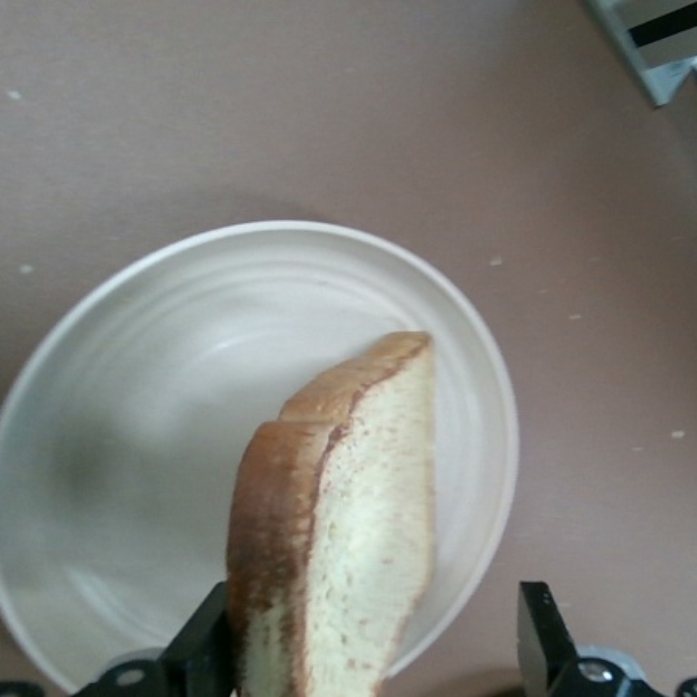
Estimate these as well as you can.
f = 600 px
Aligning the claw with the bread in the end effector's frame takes 0.5 in to the left and 0.8 in up.
